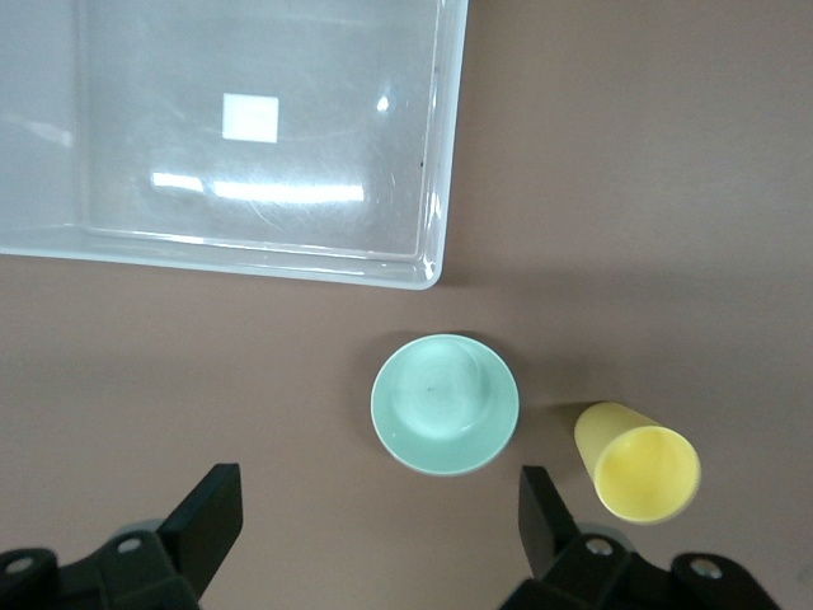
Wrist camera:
Input: Give me the range from the camera to the cup seen at (642,467). (in centimeters) Digits only.
Output: 41.3
Input: Give the distance from the end effector fingertips to the white sticker seen at (249,115). (in centimeters) Digits only.
Output: 35.1
Input: What's the horizontal offset of the cup seen at (642,467) from the tool tip in this view, in centimeters? Digits only. Use signs: + is right.
Output: 20.6
